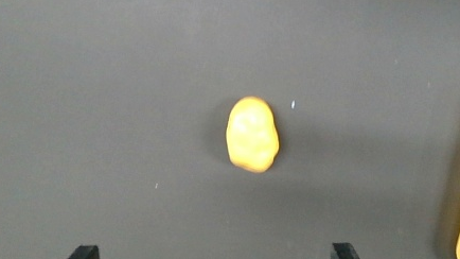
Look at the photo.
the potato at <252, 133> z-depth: 0.506 metres.
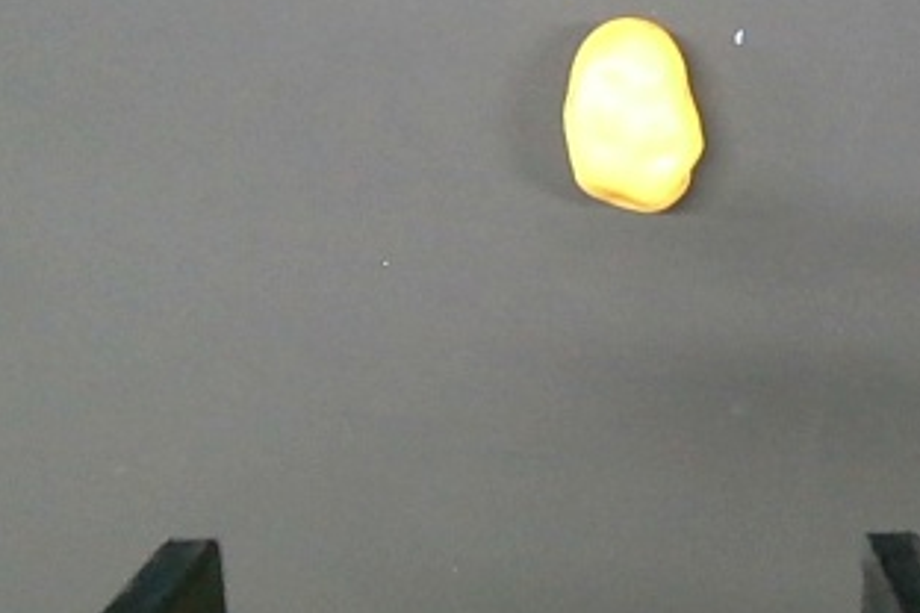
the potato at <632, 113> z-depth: 0.537 metres.
